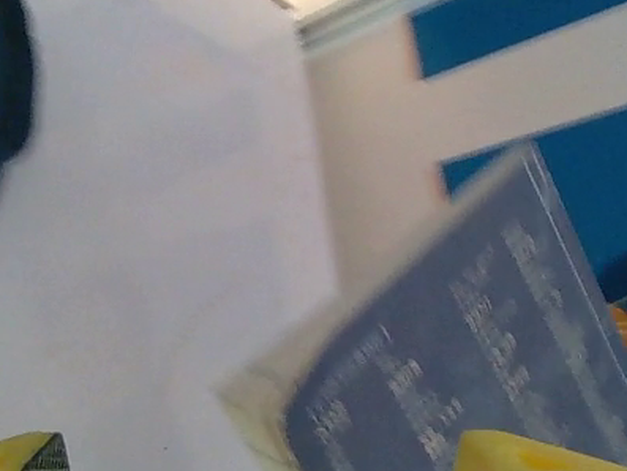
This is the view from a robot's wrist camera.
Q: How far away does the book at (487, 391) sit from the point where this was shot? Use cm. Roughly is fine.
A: The camera is 18 cm from the book at (487, 391).
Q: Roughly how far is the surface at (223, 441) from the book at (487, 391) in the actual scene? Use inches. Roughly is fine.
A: Estimated: 15 in.
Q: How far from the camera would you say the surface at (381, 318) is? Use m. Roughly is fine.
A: It's 0.16 m away.
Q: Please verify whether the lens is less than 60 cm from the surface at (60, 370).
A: Yes
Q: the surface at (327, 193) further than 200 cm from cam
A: No
